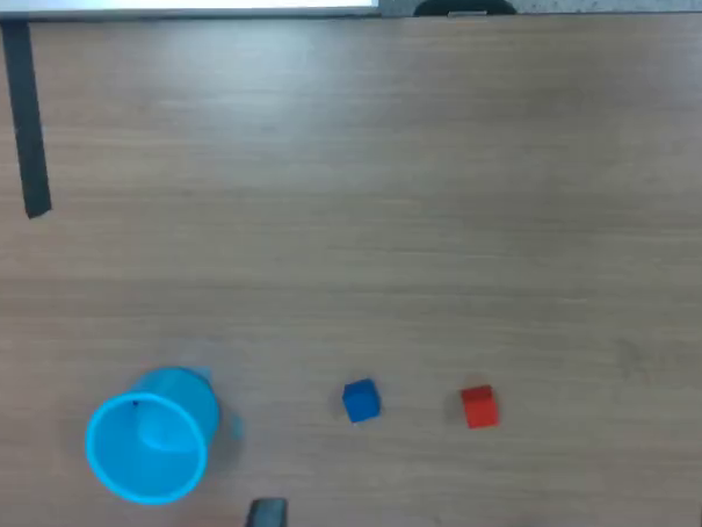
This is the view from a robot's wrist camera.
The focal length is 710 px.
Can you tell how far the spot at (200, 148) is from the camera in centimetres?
58

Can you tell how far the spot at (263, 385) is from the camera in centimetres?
63

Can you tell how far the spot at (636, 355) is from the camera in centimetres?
60

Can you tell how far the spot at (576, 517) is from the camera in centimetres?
64

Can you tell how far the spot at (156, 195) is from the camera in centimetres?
59

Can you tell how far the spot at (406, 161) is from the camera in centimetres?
57

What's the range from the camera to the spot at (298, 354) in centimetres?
62

